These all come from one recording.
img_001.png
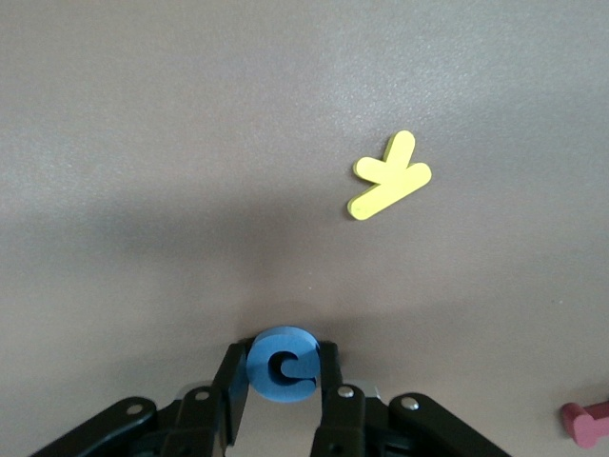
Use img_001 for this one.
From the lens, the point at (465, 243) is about 15.0 cm away.
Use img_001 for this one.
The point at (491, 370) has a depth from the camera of 16.0 cm.
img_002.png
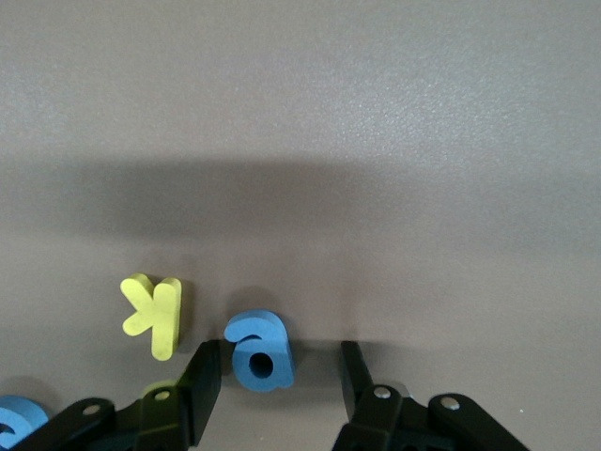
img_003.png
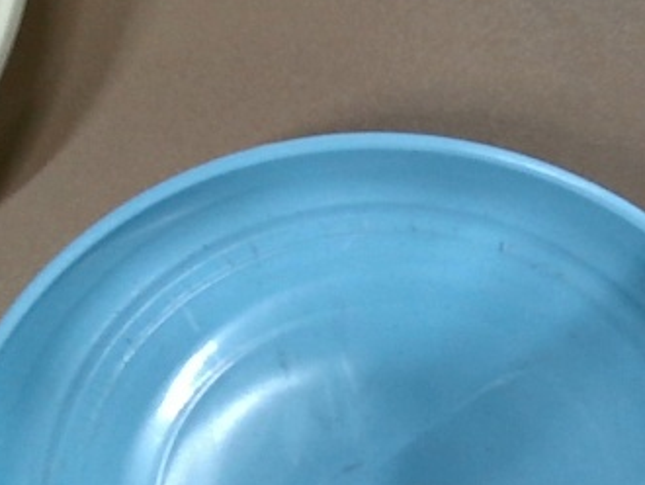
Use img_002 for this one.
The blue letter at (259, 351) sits 14.6 cm from the camera.
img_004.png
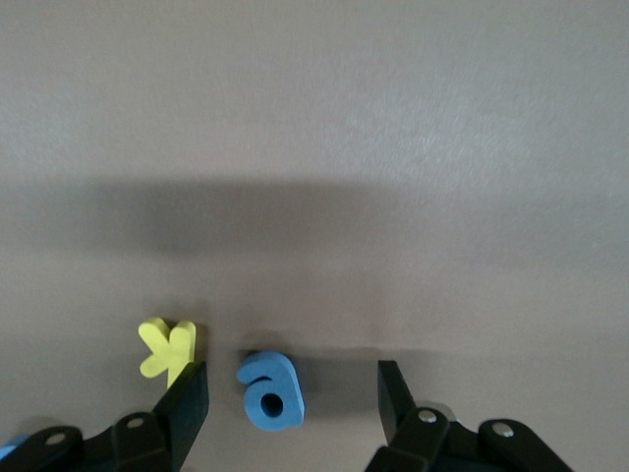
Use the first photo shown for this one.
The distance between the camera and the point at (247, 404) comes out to 16.3 cm.
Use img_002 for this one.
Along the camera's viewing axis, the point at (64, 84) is 13.5 cm out.
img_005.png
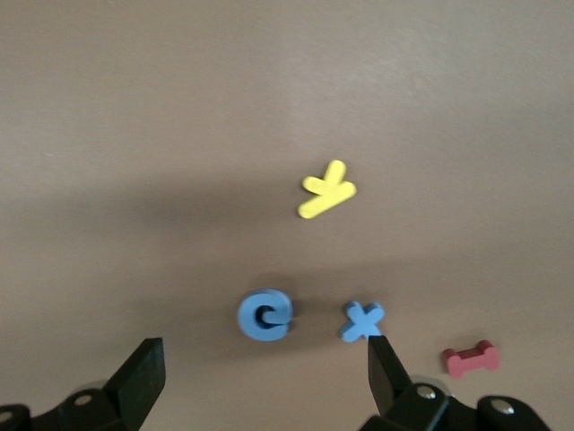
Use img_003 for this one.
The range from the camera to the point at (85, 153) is 18.9 cm.
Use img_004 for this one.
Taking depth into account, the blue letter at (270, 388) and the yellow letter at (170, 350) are 4.5 cm apart.
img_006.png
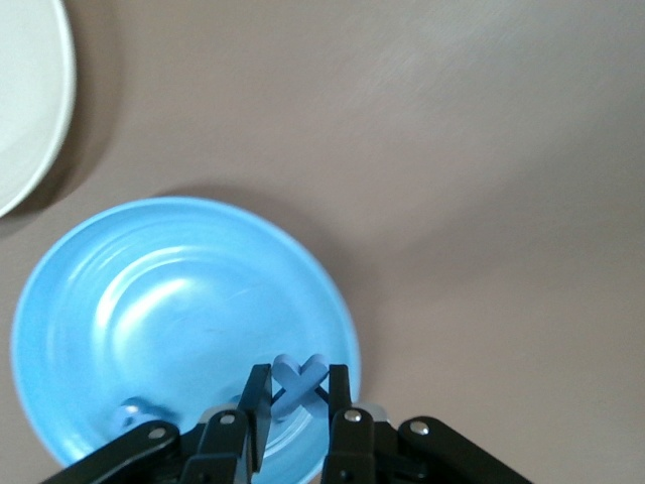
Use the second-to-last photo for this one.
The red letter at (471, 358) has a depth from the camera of 21.7 cm.
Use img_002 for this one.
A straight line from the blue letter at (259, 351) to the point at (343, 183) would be 7.5 cm long.
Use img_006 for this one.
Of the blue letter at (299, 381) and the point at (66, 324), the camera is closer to the blue letter at (299, 381).
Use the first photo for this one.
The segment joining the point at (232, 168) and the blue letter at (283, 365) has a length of 8.2 cm.
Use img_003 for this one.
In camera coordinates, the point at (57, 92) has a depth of 18.9 cm.
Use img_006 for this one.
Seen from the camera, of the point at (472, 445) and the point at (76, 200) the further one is the point at (76, 200).
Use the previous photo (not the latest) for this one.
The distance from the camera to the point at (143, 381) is 12.6 cm.
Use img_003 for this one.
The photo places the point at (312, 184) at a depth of 16.2 cm.
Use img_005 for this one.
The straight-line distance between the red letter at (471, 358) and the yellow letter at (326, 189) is 14.3 cm.
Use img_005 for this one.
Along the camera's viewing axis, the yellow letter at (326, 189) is 19.3 cm out.
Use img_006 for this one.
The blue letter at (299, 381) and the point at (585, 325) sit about 19.2 cm from each other.
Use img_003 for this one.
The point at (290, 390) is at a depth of 18.1 cm.
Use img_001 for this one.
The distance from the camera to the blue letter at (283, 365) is 15.1 cm.
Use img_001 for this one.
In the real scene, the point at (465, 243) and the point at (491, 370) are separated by 6.0 cm, point to point.
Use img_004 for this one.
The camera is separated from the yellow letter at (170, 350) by 15.7 cm.
